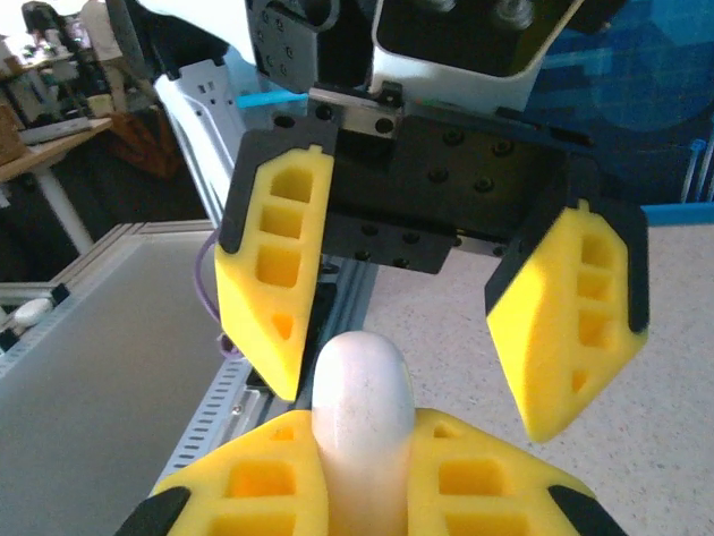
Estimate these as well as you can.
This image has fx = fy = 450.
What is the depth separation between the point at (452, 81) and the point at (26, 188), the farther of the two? Close to 1.763 metres.
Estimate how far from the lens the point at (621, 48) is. 0.610 metres or so.
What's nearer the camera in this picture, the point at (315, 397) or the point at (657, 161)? The nearer one is the point at (315, 397).
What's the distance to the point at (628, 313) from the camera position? Roughly 0.117 metres from the viewpoint.
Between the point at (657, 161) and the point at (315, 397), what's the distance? Somewhere around 0.794 metres.
